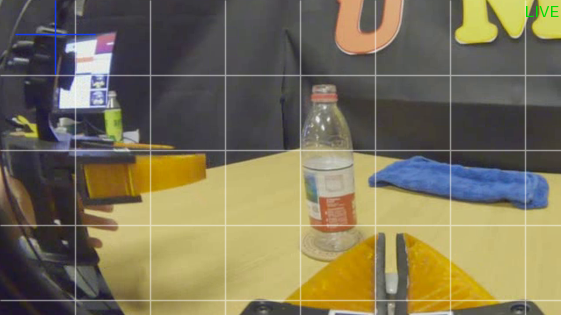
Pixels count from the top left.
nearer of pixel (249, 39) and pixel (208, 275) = pixel (208, 275)
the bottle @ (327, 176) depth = 28.9 centimeters
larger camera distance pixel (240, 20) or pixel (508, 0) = pixel (240, 20)
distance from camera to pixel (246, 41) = 104.8 centimeters
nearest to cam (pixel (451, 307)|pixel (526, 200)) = pixel (451, 307)
